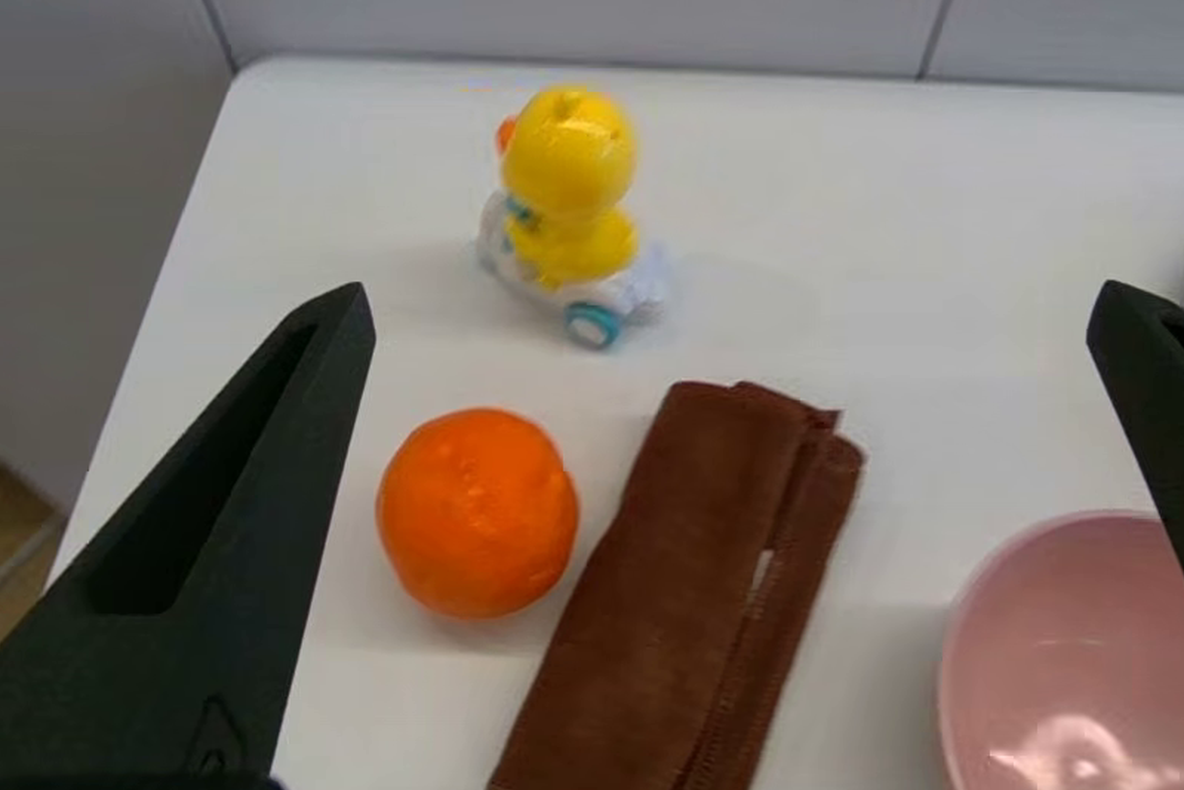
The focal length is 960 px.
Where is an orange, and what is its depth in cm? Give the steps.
Pixel: (477, 513)
Endpoints: (434, 420), (522, 609)
Apparent span = √((522 − 434)² + (609 − 420)²) = 208 px
True span ≈ 7.6 cm
Depth = focal length × true span ÷ apparent span = 960 × 7.6 ÷ 208 = 35.1 cm
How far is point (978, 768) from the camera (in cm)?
33.5
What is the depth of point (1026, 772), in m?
0.340
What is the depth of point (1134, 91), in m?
0.564
